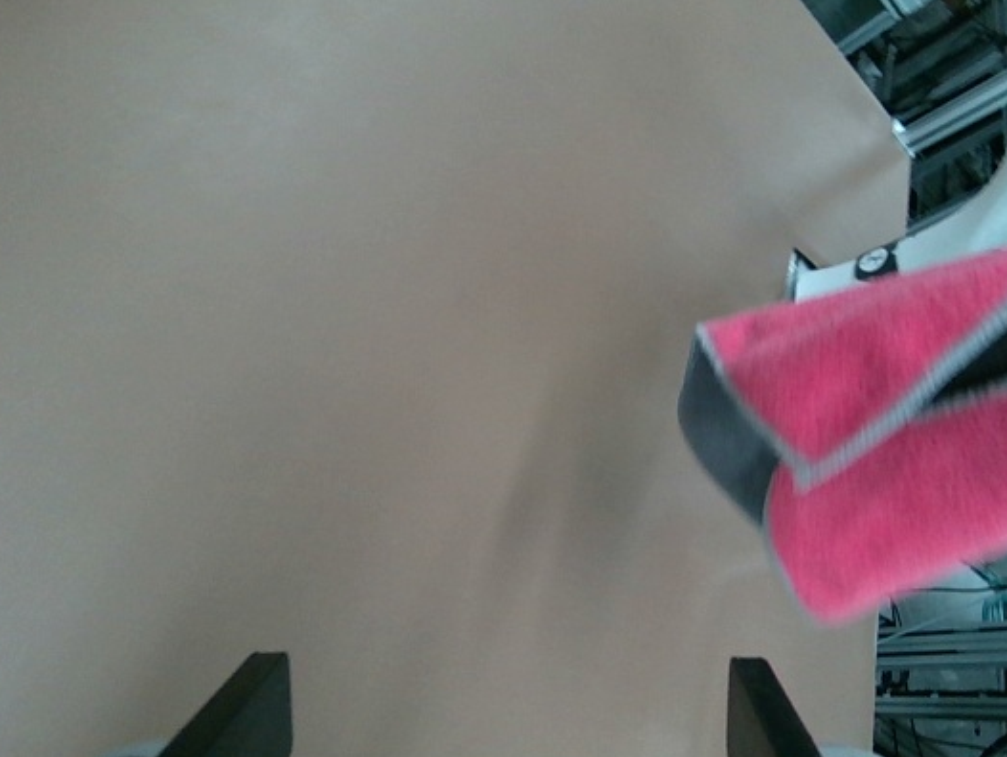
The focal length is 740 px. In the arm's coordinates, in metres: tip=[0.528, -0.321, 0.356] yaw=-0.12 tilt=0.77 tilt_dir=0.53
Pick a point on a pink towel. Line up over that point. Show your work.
Pink towel: pixel (937, 441)
Where the gripper would land: (170, 668)
Gap right in the picture ~ 0.202 m
Gap up in the picture ~ 0.084 m
Picture right, in the arm's axes = (cos(yaw), sin(yaw)) = (cos(-0.12), sin(-0.12)) = (0.993, -0.120)
Picture up, in the arm's axes = (-sin(yaw), cos(yaw)) = (0.120, 0.993)
Move = gap right * picture right + gap up * picture up = 0.202 * (0.993, -0.120) + 0.084 * (0.120, 0.993) = (0.211, 0.059) m
New position = tip + move = (0.528, -0.321) + (0.211, 0.059) = (0.739, -0.262) m
Distance to move = sqrt(0.211**2 + 0.059**2) = 0.219 m
Lined up before moving (within 0.02 m)? 0.219 >= 0.02, so no
